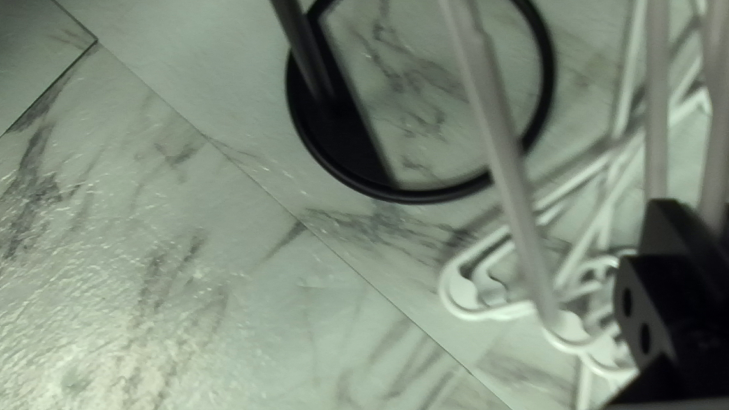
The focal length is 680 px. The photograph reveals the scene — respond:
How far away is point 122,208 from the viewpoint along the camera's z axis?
16.90 inches

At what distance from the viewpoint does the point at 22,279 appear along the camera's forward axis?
0.425 meters

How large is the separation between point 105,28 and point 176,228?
13.9 centimetres

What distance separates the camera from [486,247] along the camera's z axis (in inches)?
15.59

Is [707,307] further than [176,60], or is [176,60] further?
[176,60]

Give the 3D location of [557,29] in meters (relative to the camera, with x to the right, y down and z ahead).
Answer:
(0.117, -0.106, 0.427)

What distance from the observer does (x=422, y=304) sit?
0.393 meters

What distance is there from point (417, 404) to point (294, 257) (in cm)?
11.0

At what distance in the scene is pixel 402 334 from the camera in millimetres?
390

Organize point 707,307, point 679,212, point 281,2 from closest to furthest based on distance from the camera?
point 707,307 < point 679,212 < point 281,2

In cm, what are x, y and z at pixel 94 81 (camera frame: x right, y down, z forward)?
(-16.5, -7.5, 45.2)

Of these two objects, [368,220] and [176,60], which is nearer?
[368,220]

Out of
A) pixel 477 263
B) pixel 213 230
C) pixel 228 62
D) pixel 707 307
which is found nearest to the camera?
pixel 707 307

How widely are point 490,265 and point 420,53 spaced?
0.452ft

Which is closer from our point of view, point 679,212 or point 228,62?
point 679,212

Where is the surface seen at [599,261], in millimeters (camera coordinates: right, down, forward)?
(130, 31, 379)

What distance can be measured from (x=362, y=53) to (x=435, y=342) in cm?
18.1

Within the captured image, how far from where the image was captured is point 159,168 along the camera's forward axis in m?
0.433

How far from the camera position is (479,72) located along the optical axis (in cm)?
42.1

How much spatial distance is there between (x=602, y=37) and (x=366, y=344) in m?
0.231

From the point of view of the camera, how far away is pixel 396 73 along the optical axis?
0.432 meters

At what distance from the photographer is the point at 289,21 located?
0.312 meters

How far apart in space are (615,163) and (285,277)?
0.655ft
